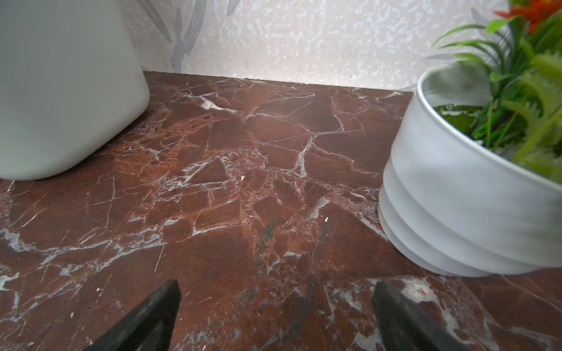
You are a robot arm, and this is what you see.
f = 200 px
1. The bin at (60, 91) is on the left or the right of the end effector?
left
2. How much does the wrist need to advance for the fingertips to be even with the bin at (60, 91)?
Close to 0.147 metres.
